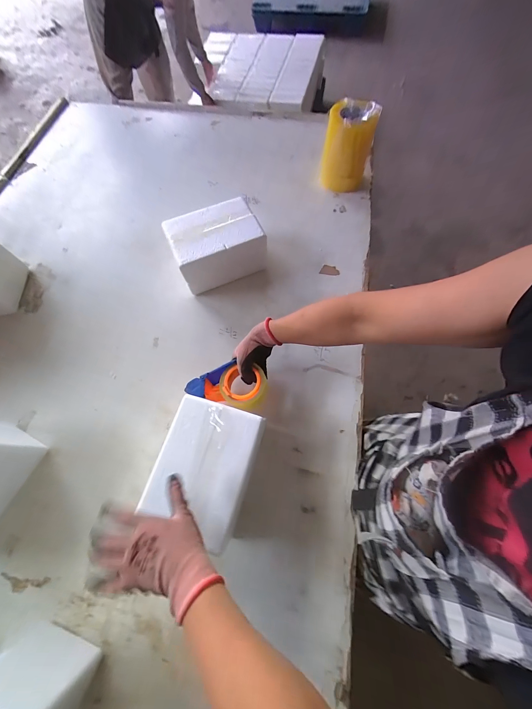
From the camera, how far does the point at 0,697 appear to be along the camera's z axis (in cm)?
33.4

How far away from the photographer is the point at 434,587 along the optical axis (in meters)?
0.248

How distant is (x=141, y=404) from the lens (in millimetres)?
617

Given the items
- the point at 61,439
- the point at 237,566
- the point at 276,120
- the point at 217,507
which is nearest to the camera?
the point at 217,507

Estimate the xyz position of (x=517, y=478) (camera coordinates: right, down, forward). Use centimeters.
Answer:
(20.6, 10.1, 22.1)

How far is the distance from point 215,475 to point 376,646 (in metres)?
1.167

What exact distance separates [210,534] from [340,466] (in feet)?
0.923

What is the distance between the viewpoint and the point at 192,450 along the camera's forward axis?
455mm

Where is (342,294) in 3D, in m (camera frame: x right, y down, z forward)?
(0.206, -0.163, 0.729)

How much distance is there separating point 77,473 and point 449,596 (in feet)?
2.102

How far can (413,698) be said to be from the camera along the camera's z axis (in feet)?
2.921

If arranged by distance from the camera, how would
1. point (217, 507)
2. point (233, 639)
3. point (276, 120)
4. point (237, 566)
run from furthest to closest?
1. point (276, 120)
2. point (237, 566)
3. point (217, 507)
4. point (233, 639)

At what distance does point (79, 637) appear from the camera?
45.6 cm

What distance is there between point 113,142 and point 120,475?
1.194 metres

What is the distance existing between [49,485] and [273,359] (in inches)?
21.00

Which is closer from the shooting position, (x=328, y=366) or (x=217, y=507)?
(x=217, y=507)

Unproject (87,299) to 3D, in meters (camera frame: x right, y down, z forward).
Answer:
(-0.486, -0.151, 0.735)

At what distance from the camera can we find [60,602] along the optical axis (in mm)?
479

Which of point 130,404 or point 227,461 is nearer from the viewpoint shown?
point 227,461

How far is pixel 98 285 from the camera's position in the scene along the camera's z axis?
751 millimetres

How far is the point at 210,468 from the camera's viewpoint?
446mm

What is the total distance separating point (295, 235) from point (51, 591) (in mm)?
994

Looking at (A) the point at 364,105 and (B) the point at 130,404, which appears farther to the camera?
(A) the point at 364,105
